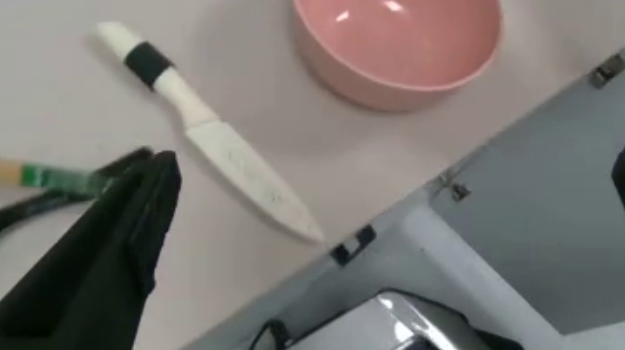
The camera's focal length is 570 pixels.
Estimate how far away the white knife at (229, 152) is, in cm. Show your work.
Actual span ≈ 20.5 cm
Opposite edges: (104, 23), (315, 241)
Span in the image = √((315 - 104)² + (241 - 23)²) = 303 px
Distance from the camera = focal length · actual span / span in the image = 570 · 20.5 / 303 = 38.6 cm
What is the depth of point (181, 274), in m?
0.34
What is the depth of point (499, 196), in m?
0.99
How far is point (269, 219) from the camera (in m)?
0.37
